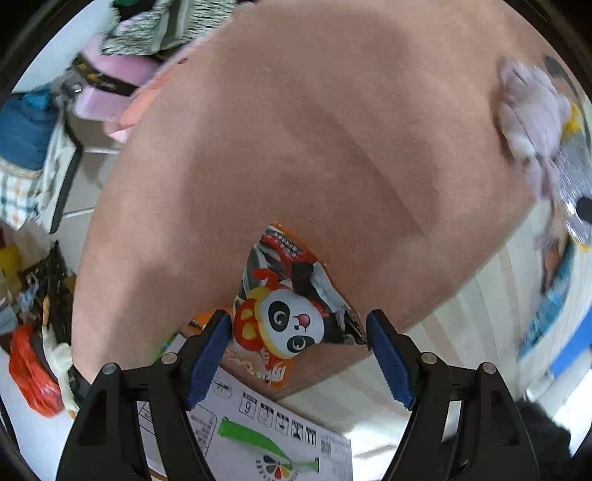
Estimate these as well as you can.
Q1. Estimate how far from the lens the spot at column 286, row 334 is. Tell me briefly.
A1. About 114 mm.

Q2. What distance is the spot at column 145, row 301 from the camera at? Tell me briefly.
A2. The spot at column 145, row 301 sits about 152 mm away.

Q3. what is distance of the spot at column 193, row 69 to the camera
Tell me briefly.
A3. It's roughly 92 mm from the lens.

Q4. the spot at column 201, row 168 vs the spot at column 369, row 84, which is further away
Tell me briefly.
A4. The spot at column 201, row 168 is more distant.

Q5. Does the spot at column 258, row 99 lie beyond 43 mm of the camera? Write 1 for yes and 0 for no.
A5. 1

